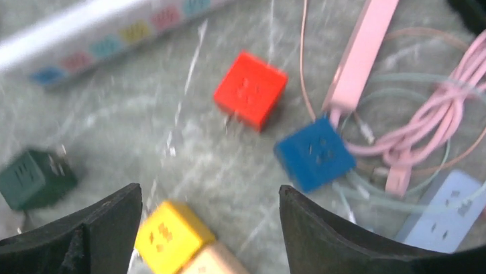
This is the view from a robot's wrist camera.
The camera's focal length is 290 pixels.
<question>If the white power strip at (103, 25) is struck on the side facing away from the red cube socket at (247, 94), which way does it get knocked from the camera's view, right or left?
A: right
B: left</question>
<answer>A: right</answer>
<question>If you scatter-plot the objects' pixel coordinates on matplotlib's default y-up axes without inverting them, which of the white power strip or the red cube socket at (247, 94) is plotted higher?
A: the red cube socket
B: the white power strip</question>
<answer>A: the red cube socket</answer>
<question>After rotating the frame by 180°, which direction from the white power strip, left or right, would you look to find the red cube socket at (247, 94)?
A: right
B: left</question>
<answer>B: left</answer>
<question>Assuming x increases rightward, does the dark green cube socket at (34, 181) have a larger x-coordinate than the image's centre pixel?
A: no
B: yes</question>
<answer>A: no</answer>
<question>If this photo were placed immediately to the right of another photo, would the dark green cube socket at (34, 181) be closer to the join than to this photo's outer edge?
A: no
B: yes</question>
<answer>B: yes</answer>
